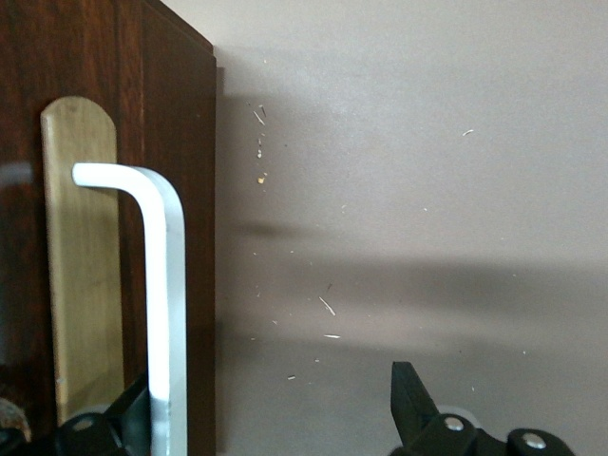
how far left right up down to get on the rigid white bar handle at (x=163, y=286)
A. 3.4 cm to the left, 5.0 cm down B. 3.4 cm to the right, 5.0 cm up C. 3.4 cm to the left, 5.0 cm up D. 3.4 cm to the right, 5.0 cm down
C
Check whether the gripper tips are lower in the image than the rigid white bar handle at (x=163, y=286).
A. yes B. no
A
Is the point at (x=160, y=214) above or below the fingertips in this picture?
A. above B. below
A
